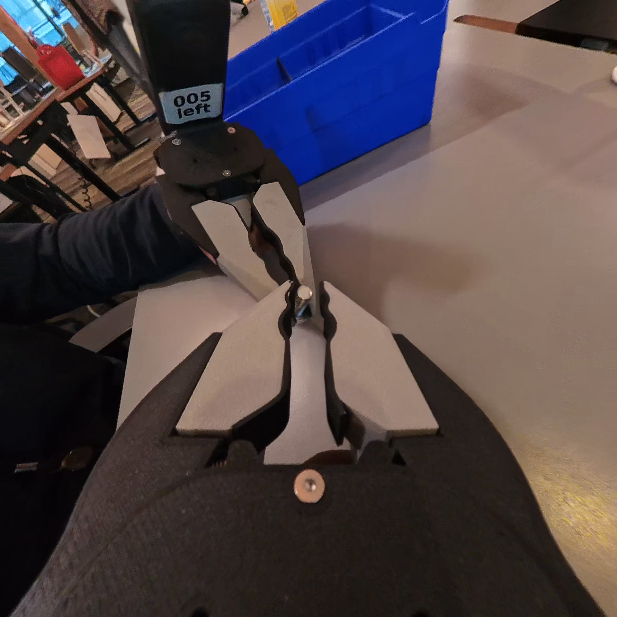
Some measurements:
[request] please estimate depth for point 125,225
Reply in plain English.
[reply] Looks like 28.9 cm.
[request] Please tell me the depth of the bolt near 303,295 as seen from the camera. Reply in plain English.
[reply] That's 15.1 cm.
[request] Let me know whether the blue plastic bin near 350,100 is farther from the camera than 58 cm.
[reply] no
